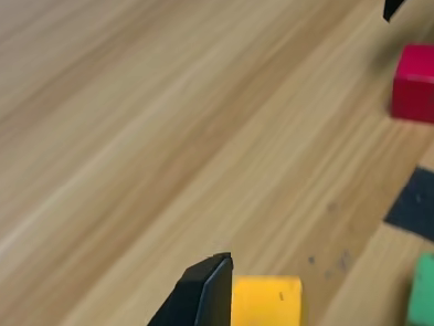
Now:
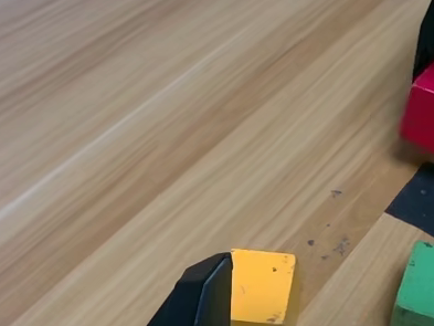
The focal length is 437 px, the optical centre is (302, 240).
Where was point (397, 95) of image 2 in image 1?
[380, 101]
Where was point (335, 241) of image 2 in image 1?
[336, 257]
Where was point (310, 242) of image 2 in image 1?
[311, 260]
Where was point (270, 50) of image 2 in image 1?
[247, 64]
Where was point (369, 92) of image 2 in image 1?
[352, 99]
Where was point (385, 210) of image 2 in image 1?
[383, 219]
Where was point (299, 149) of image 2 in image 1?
[289, 165]
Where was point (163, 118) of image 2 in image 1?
[146, 144]
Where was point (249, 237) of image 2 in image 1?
[248, 260]
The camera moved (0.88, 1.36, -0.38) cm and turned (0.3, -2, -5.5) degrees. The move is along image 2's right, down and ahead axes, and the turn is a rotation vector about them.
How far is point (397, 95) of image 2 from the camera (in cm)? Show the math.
In image 1: (380, 101)
Lens distortion: small
Without the rotation = (380, 101) rotated by (-0.3, 2, 5.5) degrees = (409, 111)
Shift in y = 111 - 95 = 16 px
Pixels from centre = 111 - 240 = -129 px
Depth = (focal length * move down - pixels from centre * move ahead) / shift = (437 * 1.36 - (-129) * (-0.38)) / 16 = (594.32 - 49.02) / 16 = 545.3 / 16 = 34.1 cm
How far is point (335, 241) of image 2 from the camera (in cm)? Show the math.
In image 1: (336, 257)
Lens distortion: small
Without the rotation = (336, 257) rotated by (-0.3, 2, 5.5) degrees = (349, 263)
Shift in y = 263 - 241 = 22 px
Pixels from centre = 263 - 240 = 23 px
Depth = (focal length * move down - pixels from centre * move ahead) / shift = (437 * 1.36 - 23 * (-0.38)) / 22 = (594.32 - (-8.74)) / 22 = 603.06 / 22 = 27.4 cm
